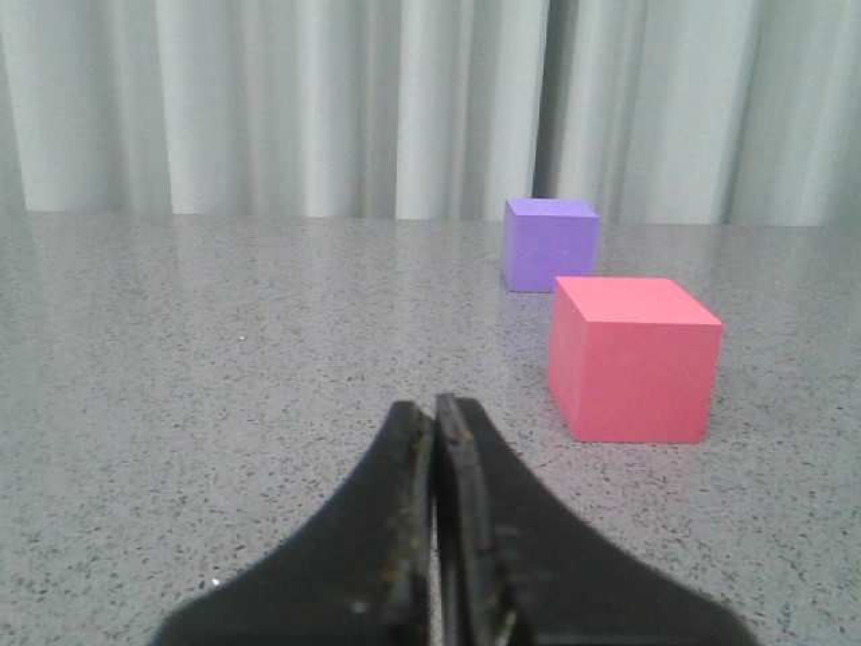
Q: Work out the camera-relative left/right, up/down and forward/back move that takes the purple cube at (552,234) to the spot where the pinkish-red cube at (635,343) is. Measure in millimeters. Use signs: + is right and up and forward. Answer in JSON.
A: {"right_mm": 1, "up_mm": -65, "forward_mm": -194}
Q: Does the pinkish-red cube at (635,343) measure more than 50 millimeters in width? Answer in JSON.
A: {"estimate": true}
